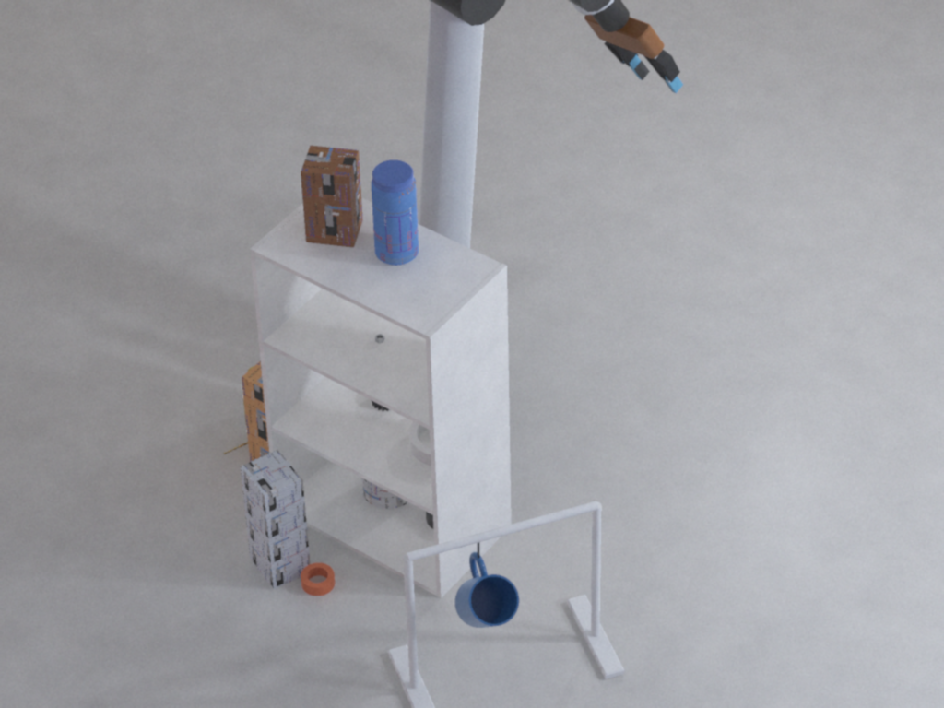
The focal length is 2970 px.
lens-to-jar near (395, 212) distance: 4.2 m
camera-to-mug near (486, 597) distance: 4.3 m
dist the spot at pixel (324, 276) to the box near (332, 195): 0.1 m
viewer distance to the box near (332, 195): 4.2 m
